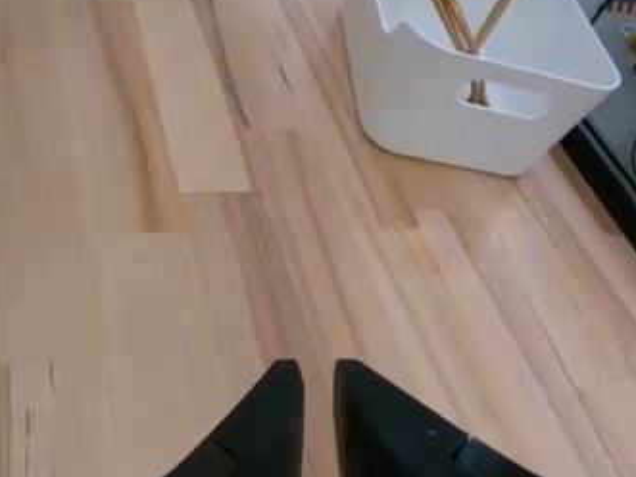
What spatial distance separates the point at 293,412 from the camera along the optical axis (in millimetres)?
82

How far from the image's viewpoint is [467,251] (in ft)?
1.22

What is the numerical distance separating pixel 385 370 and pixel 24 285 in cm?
17.1

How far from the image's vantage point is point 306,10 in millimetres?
485

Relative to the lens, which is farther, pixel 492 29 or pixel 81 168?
pixel 492 29

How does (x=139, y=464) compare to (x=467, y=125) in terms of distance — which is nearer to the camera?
(x=139, y=464)

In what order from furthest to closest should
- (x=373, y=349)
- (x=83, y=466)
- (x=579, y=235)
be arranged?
(x=579, y=235)
(x=373, y=349)
(x=83, y=466)

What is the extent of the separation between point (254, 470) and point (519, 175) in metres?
0.41

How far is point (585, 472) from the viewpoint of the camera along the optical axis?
0.986ft

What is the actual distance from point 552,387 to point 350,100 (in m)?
0.22

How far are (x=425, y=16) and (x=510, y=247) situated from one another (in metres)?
0.20

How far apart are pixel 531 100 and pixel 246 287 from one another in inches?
8.92

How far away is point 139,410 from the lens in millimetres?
247

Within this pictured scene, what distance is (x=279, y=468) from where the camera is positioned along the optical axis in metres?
0.07

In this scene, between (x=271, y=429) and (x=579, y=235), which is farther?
(x=579, y=235)

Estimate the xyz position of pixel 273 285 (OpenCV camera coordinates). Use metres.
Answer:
(-0.023, 0.024, 0.310)

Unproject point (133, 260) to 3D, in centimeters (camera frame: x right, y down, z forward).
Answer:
(-8.8, 1.1, 29.2)

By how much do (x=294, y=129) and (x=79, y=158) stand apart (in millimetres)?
133

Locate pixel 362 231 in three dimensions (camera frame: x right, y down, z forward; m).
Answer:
(0.024, -0.003, 0.354)

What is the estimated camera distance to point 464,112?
1.246 feet

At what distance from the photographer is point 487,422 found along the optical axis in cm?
30.0

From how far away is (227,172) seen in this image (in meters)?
0.35

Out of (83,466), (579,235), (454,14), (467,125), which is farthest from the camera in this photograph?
(454,14)
